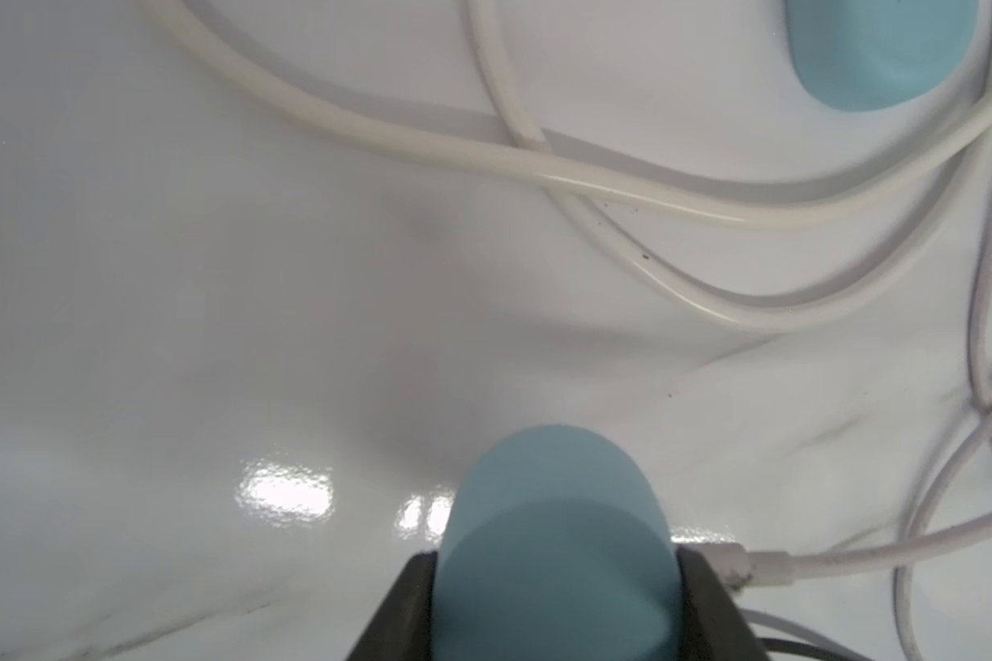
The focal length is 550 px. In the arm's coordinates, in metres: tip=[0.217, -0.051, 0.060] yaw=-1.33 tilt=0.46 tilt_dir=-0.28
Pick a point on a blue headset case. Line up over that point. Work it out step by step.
Blue headset case: pixel (551, 620)
Spot straight below the gripper: (560, 586)
Error right in the picture ≈ -0.006 m
Error up in the picture ≈ 0.009 m (measured in the arm's xy plane; from this camera angle, the point appears below the landing spot)
Picture right, in the arm's axes = (cos(yaw), sin(yaw)) = (cos(-1.33), sin(-1.33)) = (0.238, -0.971)
Picture up, in the arm's axes = (-sin(yaw), cos(yaw)) = (0.971, 0.238)
Move = error right * picture right + error up * picture up = -0.006 * (0.238, -0.971) + 0.009 * (0.971, 0.238) = (0.007, 0.008) m
Goal = tip + move = (0.217, -0.051) + (0.007, 0.008) = (0.224, -0.043) m
Distance to move = sqrt(0.007^2 + 0.008^2) = 0.011 m
Already lined up (within 0.02 m)? 0.011 < 0.02, so yes
